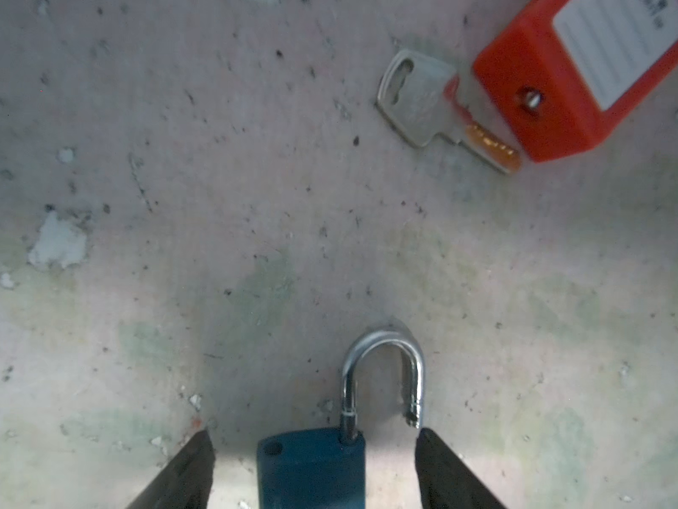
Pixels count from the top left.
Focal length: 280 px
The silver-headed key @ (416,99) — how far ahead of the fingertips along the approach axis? about 4.1 centimeters
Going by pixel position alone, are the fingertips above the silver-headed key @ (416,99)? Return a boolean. false
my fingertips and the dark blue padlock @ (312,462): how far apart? about 0.5 centimeters
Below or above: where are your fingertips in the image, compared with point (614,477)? above
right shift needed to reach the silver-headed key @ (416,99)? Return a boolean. true
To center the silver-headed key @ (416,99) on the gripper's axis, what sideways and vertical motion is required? right by 3.4 centimeters, then up by 9.4 centimeters
